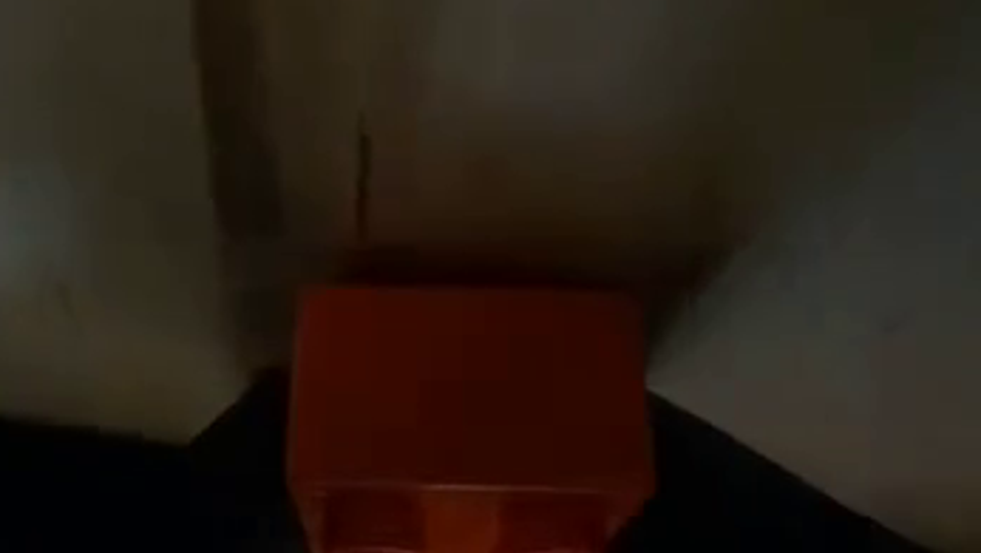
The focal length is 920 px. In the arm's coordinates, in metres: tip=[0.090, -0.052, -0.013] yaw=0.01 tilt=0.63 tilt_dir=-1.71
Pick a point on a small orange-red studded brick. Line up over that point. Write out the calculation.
Small orange-red studded brick: at (463, 426)
Spot straight below the gripper: (463, 423)
Gap right in the picture ≈ -0.001 m
Gap up in the picture ≈ 0.027 m
Picture right, in the arm's axes = (cos(yaw), sin(yaw)) = (cos(0.01), sin(0.01)) = (1.000, 0.010)
Picture up, in the arm's axes = (-sin(yaw), cos(yaw)) = (-0.010, 1.000)
Move = gap right × picture right + gap up × picture up = -0.001 × (1.000, 0.010) + 0.027 × (-0.010, 1.000) = (-0.001, 0.027) m
Target = tip + move = (0.090, -0.052) + (-0.001, 0.027) = (0.089, -0.025) m
Length of the move = √((-0.001)² + 0.027²) = 0.027 m
Lined up before moving (within 0.02 m)? 0.027 ≥ 0.02, so no
